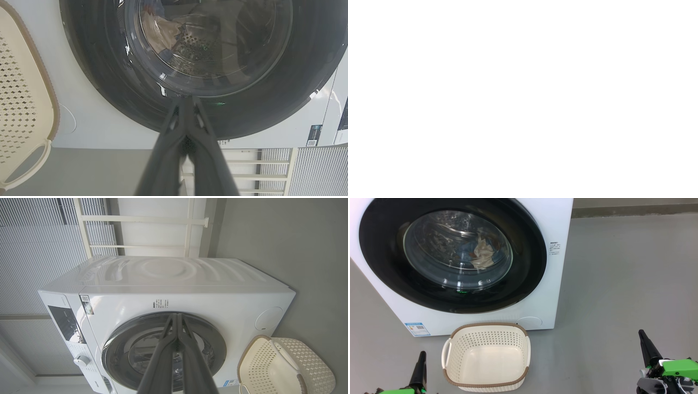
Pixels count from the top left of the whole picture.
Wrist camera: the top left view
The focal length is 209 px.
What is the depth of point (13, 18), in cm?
35.3
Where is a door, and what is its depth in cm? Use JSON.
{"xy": [89, 43], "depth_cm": 37.2}
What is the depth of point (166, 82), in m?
0.451
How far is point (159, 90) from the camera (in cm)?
43.9
